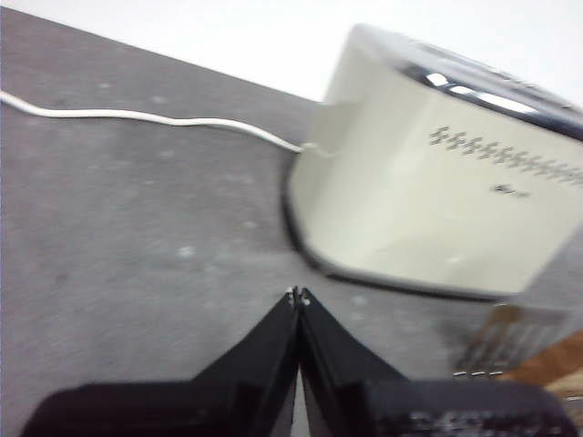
With 360 millimeters more along my pointing direction, would I still be short of the toaster at (411, 200)? Return JSON. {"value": false}
How far in the gripper's pointing direction does the bread at (555, 361) lie beyond the fingertips? Report lengths in mm. A rough figure will do. Return JSON. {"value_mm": 85}
Where is the bread at (555, 361) vertically relative to where my hand is pointing, in the wrist camera image? Report lengths in mm. A rough figure will do. Return JSON. Use signs: + is up. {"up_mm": -93}
Give the lateral move that would center the gripper on the bread at (555, 361). Report lengths in mm. A rough figure will do. Return JSON. Positive means right. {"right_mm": 151}
